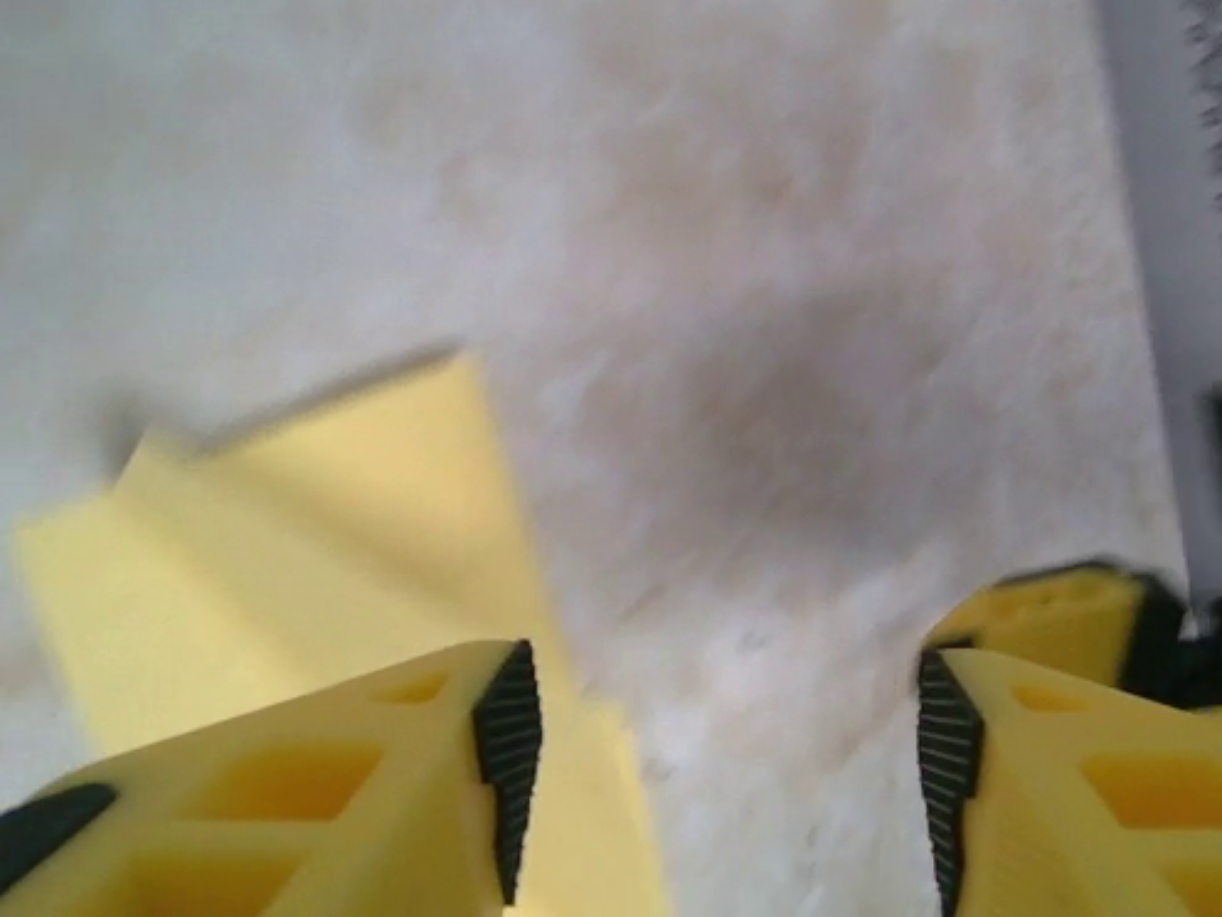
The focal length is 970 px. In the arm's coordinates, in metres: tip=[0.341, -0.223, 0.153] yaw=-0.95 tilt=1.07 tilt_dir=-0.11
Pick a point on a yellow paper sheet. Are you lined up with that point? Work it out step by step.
Yellow paper sheet: pixel (348, 541)
Spot straight below the gripper: (162, 639)
Error right in the picture ≈ 0.034 m
Error up in the picture ≈ 0.020 m
Picture right, in the arm's axes = (cos(yaw), sin(yaw)) = (cos(-0.95), sin(-0.95)) = (0.582, -0.813)
Picture up, in the arm's axes = (-sin(yaw), cos(yaw)) = (0.813, 0.582)
Move = error right × picture right + error up × picture up = 0.034 × (0.582, -0.813) + 0.020 × (0.813, 0.582) = (0.036, -0.016) m
New position = tip + move = (0.341, -0.223) + (0.036, -0.016) = (0.377, -0.239) m
Length of the move = √(0.036² + (-0.016)²) = 0.039 m
Lined up (within 0.02 m)? 0.039 ≥ 0.02, so no
